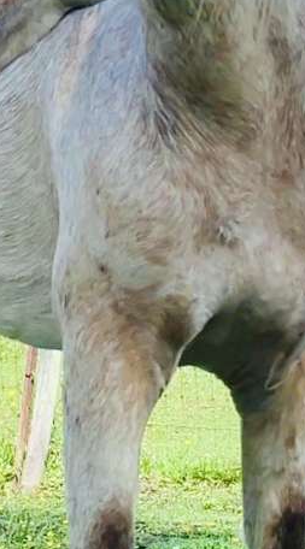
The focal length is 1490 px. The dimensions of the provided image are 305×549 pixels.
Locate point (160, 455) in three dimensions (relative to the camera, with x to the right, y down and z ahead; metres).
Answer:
(0.05, 1.01, 8.33)

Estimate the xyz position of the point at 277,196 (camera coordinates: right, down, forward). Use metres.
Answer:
(0.23, -0.15, 2.78)

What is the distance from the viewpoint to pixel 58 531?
6.83 metres

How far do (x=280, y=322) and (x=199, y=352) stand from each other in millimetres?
202

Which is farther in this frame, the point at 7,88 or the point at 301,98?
the point at 7,88

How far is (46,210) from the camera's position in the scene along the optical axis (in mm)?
3232

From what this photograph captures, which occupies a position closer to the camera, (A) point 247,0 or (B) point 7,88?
(A) point 247,0

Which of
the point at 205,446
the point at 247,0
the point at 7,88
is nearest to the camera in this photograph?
the point at 247,0

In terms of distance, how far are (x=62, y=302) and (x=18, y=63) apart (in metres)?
0.70

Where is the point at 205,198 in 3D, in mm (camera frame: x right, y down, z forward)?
(97, -140, 2721)

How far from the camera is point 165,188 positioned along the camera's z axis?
107 inches

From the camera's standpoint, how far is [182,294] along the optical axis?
272cm

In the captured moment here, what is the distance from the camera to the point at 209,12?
8.79 feet

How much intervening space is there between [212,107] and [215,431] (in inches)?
259

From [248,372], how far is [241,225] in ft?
1.37

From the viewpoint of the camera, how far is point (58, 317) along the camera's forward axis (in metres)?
2.93

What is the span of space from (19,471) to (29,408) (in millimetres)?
348

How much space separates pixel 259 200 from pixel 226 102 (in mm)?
192

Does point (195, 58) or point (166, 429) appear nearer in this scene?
point (195, 58)

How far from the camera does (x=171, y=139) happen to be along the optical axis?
108 inches

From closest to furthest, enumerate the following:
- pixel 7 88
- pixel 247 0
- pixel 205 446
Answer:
pixel 247 0 → pixel 7 88 → pixel 205 446

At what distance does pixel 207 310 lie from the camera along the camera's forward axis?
2755 millimetres

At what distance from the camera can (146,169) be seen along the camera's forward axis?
2715 mm
